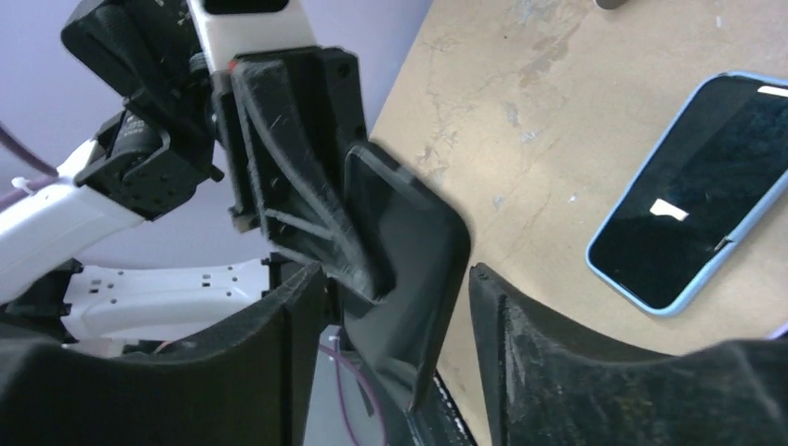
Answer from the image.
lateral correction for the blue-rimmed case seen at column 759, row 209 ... Right
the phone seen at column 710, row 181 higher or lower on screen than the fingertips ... Higher
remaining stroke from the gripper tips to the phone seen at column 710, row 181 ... 9.4 cm
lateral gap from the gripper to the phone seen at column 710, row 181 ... 19.1 cm right
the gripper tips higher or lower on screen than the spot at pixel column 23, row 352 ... Higher
